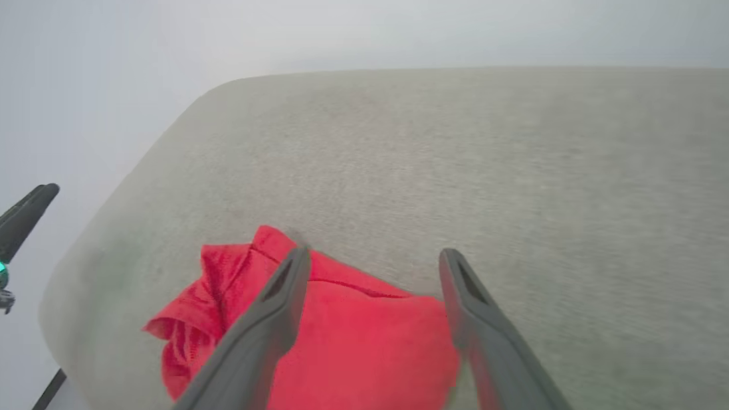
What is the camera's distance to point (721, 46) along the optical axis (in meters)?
0.357

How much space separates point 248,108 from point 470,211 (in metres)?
0.385

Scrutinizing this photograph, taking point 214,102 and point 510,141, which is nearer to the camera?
point 510,141

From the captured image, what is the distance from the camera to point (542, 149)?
9.92 inches

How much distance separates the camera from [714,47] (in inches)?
14.24

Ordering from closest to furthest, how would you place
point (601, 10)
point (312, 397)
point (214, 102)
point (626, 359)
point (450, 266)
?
point (450, 266) → point (626, 359) → point (312, 397) → point (601, 10) → point (214, 102)

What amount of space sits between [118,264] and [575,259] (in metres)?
0.456

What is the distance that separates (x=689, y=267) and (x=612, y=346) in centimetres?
6.5

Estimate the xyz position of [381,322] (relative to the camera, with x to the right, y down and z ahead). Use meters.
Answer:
(0.011, 0.078, 0.217)

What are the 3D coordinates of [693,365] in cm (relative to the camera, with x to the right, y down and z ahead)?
(16.2, 7.9, 15.1)

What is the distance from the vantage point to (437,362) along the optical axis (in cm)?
19.5

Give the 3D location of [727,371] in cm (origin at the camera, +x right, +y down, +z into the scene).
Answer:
(17.5, 8.1, 14.5)

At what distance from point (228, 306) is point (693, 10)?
1.900 ft

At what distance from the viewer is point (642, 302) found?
173 mm

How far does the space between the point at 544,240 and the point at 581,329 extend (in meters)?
0.056

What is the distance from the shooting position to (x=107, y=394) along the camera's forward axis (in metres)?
0.292

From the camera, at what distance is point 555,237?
208 millimetres

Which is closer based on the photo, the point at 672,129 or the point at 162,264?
the point at 672,129

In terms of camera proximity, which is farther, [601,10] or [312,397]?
[601,10]

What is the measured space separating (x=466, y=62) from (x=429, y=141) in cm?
29.5

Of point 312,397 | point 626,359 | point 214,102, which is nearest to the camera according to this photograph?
point 626,359

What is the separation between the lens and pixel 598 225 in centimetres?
20.3

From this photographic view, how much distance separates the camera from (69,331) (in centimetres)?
35.9
